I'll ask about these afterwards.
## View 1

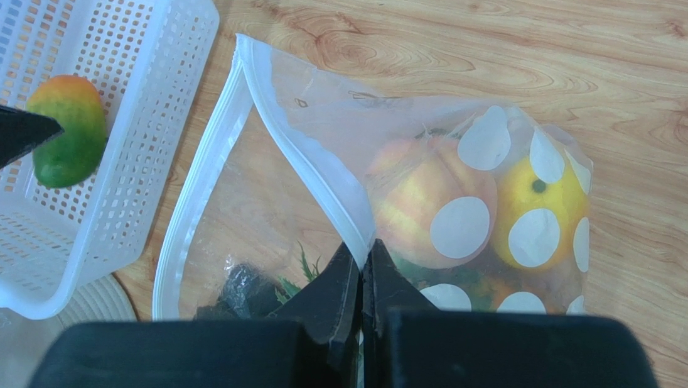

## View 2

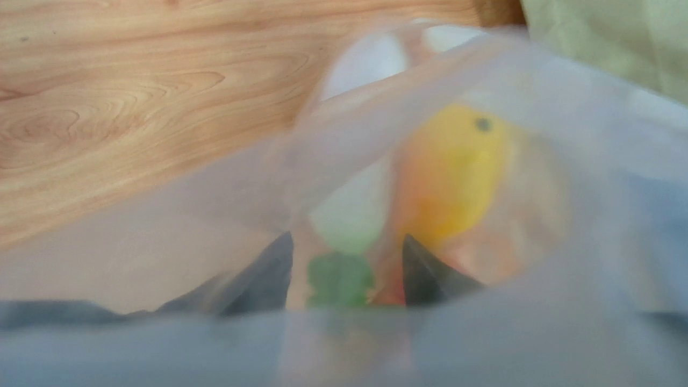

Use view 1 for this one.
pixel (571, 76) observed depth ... 31.0cm.
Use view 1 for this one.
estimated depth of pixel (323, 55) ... 38.5cm.
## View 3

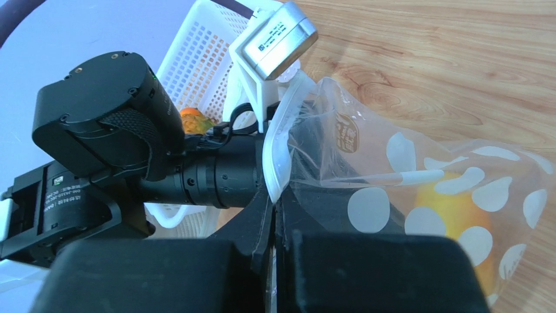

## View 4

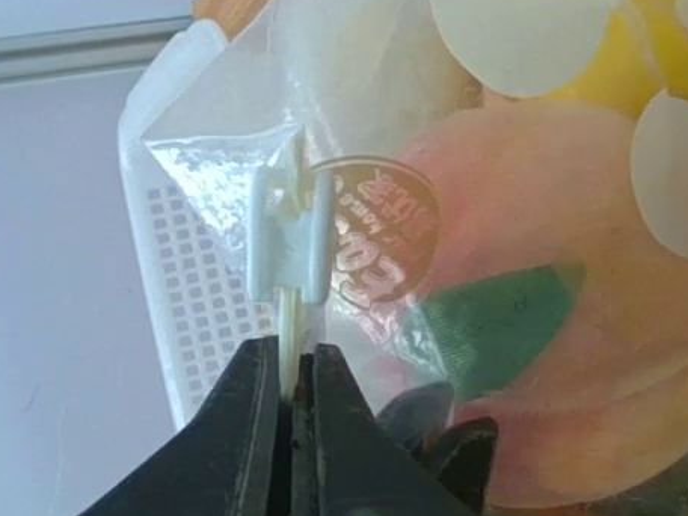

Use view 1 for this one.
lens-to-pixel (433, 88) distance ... 34.5cm.
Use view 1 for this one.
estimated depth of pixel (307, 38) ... 39.2cm.
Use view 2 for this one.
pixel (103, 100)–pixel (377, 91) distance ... 18.1cm.
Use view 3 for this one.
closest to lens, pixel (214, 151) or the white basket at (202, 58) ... Pixel (214, 151).
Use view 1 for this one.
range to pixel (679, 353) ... 26.8cm.
